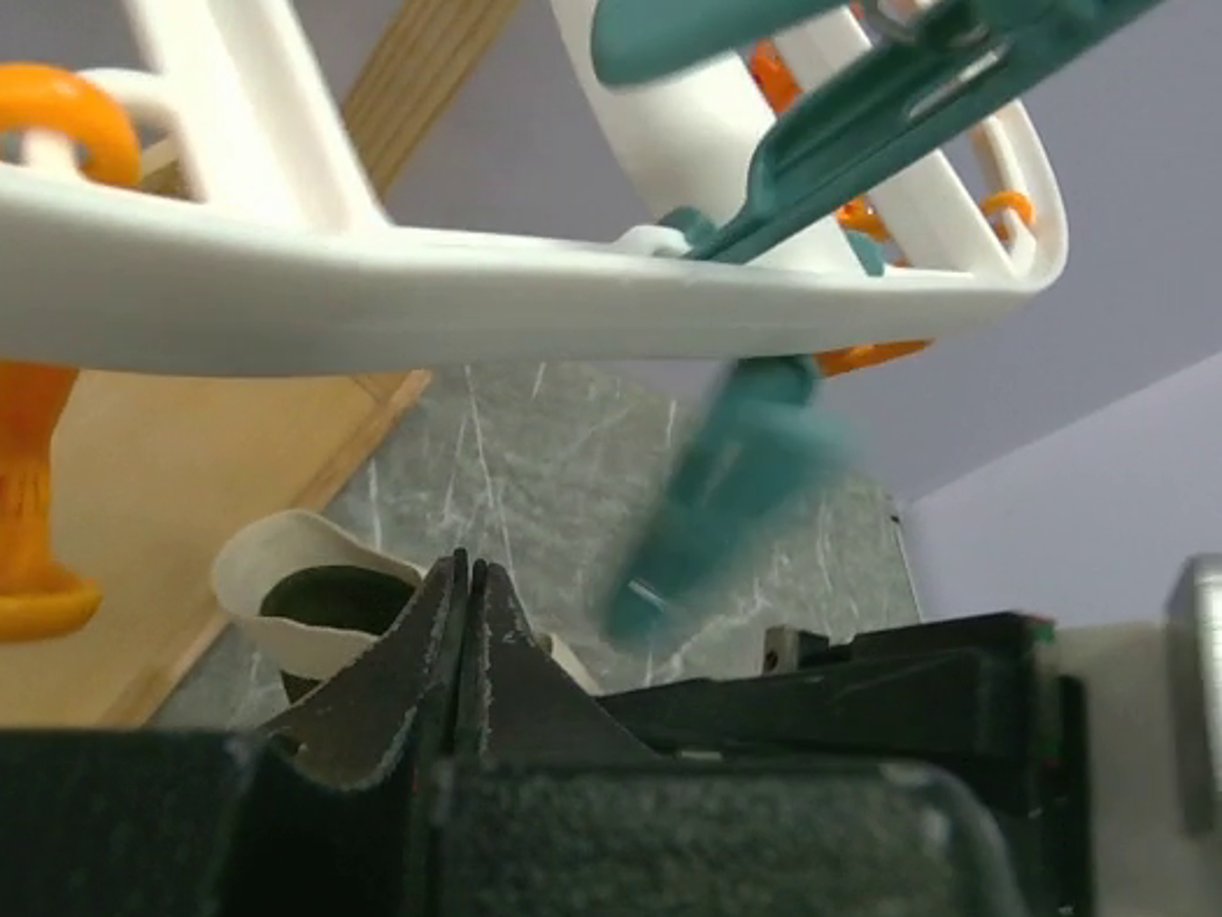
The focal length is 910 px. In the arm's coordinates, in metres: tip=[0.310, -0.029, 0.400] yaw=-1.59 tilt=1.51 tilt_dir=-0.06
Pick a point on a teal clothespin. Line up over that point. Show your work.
Teal clothespin: at (911, 87)
Going straight down, the gripper lands at: (28, 907)
Error right in the picture ≈ 0.015 m
Error up in the picture ≈ 0.042 m
Picture right, in the arm's axes = (cos(yaw), sin(yaw)) = (cos(-1.59), sin(-1.59)) = (-0.019, -1.000)
Picture up, in the arm's axes = (-sin(yaw), cos(yaw)) = (1.000, -0.019)
Move = error right × picture right + error up × picture up = 0.015 × (-0.019, -1.000) + 0.042 × (1.000, -0.019) = (0.042, -0.016) m
Target = tip + move = (0.310, -0.029) + (0.042, -0.016) = (0.352, -0.045) m
Distance to move = √(0.042² + (-0.016)²) = 0.045 m
Lined up before moving (within 0.02 m)? 0.045 ≥ 0.02, so no
